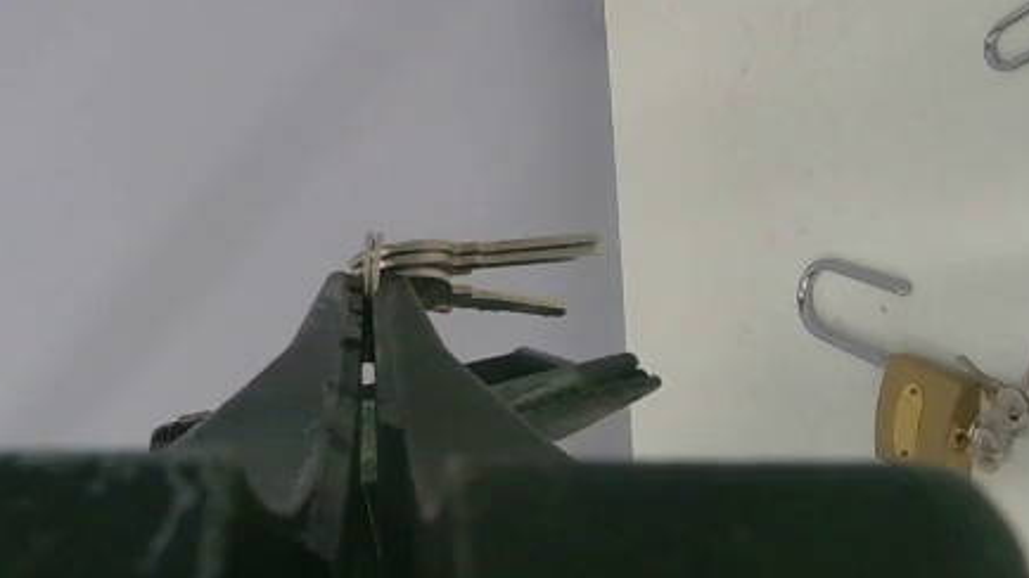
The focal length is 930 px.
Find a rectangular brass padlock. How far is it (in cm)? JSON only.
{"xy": [928, 401], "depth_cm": 43.6}
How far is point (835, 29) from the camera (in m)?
0.520
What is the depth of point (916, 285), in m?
0.462
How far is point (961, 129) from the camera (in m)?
0.435
